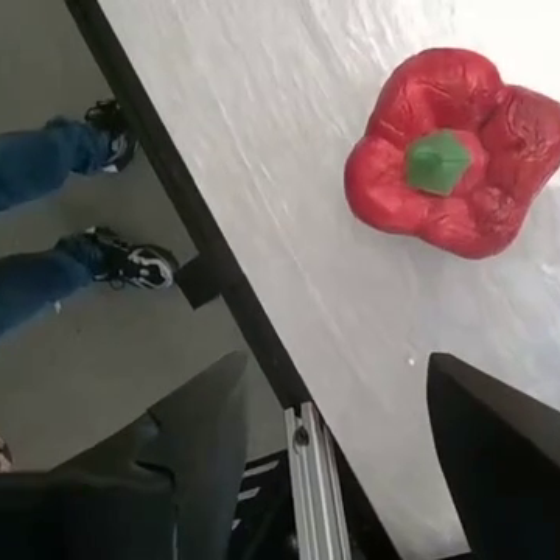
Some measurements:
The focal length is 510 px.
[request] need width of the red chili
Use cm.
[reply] 6.0
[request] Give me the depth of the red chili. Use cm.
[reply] 16.2
